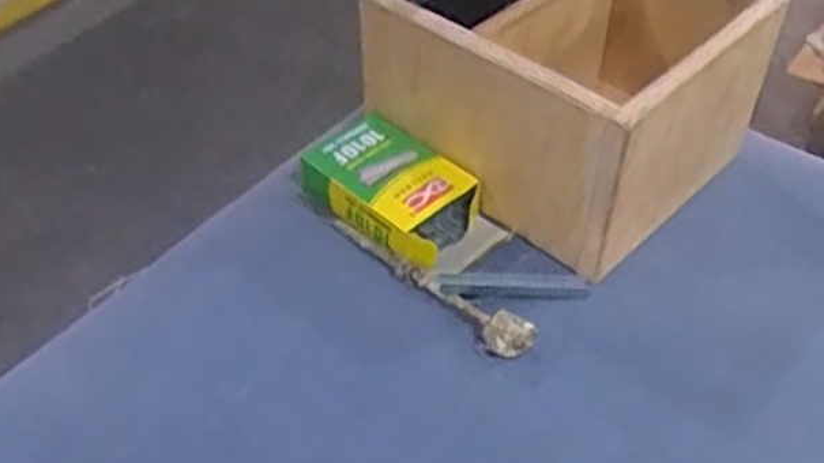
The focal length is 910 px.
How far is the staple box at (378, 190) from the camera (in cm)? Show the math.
Endpoints: (318, 141), (464, 235)
True size ≈ 12.0 cm
Size in the image = sqrt((464 - 318)^2 + (235 - 141)^2) = 174 px
Distance = focal length * true size / size in the image = 910 * 12.0 / 174 = 62.8 cm
